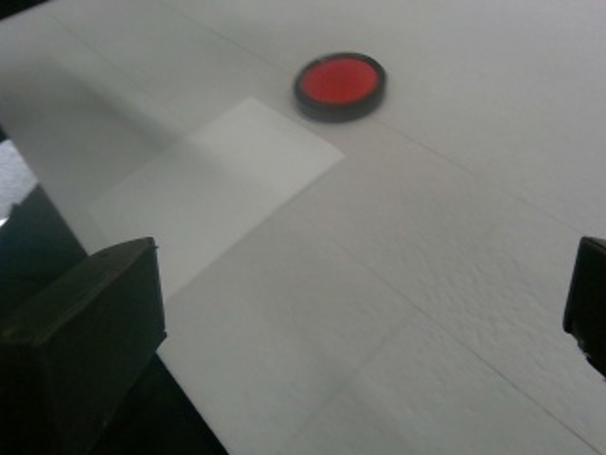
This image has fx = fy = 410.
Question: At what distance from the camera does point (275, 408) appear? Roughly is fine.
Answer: Approximately 19 cm

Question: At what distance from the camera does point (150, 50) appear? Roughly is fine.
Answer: Approximately 39 cm

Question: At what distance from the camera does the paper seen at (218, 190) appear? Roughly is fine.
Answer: Approximately 27 cm

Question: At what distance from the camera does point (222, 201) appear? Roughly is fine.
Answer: Approximately 27 cm

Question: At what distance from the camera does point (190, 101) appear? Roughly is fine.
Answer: Approximately 33 cm

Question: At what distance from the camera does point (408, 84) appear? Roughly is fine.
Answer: Approximately 30 cm

